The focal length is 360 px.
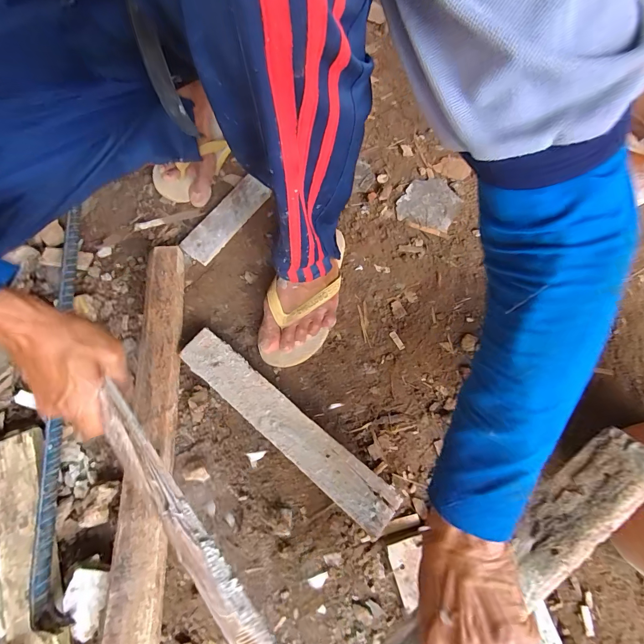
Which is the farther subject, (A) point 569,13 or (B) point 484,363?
(B) point 484,363

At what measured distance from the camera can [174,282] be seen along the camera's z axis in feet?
1.761

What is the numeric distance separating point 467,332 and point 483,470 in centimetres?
31.1

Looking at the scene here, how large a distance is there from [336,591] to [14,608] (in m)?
0.367

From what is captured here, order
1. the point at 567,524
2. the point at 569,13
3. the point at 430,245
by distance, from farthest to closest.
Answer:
1. the point at 430,245
2. the point at 567,524
3. the point at 569,13

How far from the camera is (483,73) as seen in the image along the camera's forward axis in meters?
0.173

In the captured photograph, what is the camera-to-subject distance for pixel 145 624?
0.415 metres

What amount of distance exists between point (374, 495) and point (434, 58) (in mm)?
442

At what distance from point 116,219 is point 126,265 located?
0.307ft

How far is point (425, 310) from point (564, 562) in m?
0.342

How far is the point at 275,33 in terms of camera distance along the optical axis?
143mm

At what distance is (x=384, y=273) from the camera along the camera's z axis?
0.585m

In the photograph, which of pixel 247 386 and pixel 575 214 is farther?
pixel 247 386

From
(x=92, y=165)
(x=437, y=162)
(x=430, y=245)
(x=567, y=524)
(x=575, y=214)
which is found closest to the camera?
(x=575, y=214)

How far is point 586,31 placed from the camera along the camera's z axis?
0.499 ft

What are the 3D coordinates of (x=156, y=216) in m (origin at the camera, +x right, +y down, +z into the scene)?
(-0.289, -0.187, 0.621)

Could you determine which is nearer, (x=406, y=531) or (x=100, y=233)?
(x=406, y=531)

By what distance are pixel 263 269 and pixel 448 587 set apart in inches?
18.38

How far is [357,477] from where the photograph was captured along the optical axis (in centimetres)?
45.5

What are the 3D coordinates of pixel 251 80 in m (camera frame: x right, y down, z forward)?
(-0.033, -0.115, 0.162)

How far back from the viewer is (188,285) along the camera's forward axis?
57.9cm

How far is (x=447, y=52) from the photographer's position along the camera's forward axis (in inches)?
7.12

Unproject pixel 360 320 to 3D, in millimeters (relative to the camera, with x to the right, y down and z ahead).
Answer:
(61, -4, 560)
